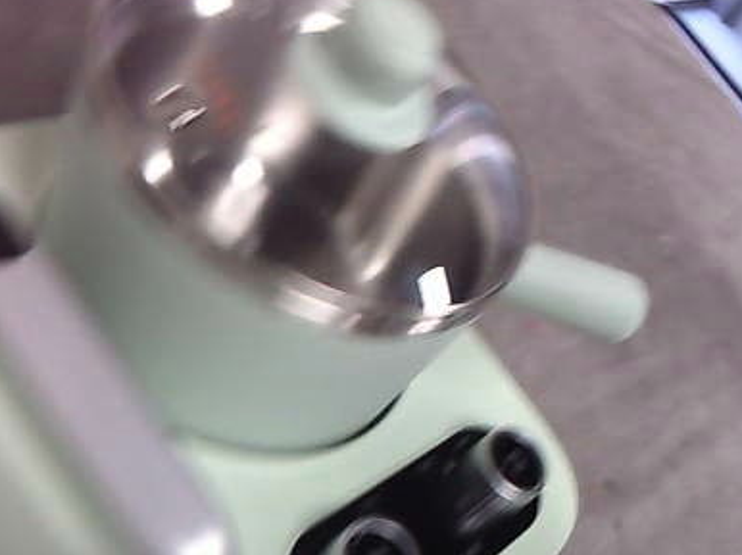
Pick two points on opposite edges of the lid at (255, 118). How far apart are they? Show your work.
True size ≈ 15.3 cm
Opposite edges: (87, 57), (527, 219)
Size in the image = sqrt((527 - 87)^2 + (219 - 57)^2) = 469 px
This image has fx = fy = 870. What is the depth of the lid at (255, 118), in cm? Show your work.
Distance = focal length * true size / size in the image = 870 * 15.3 / 469 = 28.4 cm
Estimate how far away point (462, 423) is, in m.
0.39
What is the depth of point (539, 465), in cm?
37.1
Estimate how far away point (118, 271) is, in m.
0.27
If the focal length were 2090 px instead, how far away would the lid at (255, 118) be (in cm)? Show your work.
Distance = focal length * true size / size in the image = 2090 * 15.3 / 469 = 68.2 cm
